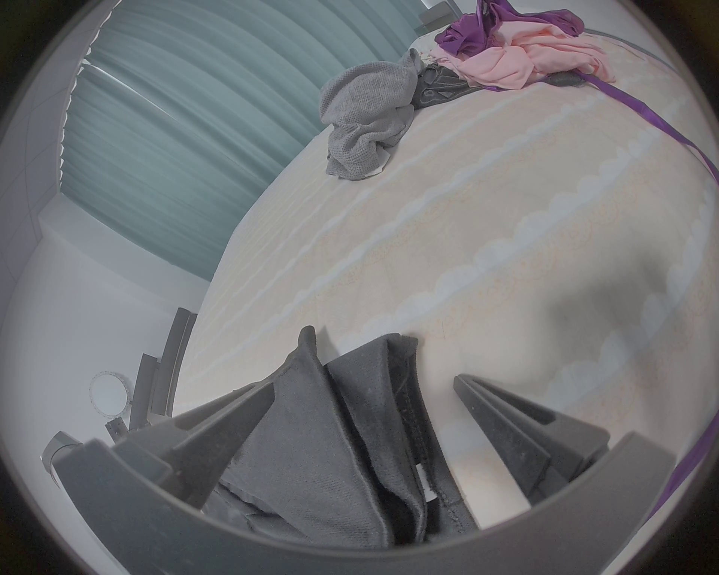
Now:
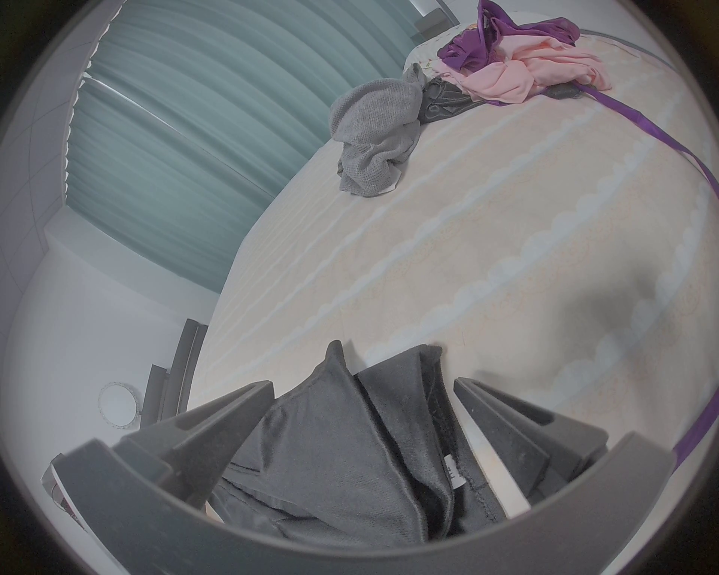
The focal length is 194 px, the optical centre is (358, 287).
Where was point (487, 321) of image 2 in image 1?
[471, 311]
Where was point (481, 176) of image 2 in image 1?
[472, 157]
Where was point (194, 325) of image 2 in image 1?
[185, 314]
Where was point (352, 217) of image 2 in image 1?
[337, 201]
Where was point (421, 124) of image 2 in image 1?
[415, 108]
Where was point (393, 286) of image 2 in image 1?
[371, 271]
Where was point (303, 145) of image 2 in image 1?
[300, 133]
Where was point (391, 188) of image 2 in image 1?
[378, 171]
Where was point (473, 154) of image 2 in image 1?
[465, 135]
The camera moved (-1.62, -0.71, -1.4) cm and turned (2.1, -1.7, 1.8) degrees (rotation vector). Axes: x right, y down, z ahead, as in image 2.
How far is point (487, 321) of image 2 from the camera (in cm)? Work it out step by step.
Same point in image 1: (471, 311)
Lens distortion: too large to triangulate
Estimated depth ≈ 10.5 cm
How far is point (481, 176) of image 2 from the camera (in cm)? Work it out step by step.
Same point in image 1: (472, 157)
Lens distortion: too large to triangulate
Estimated depth ≈ 14.9 cm
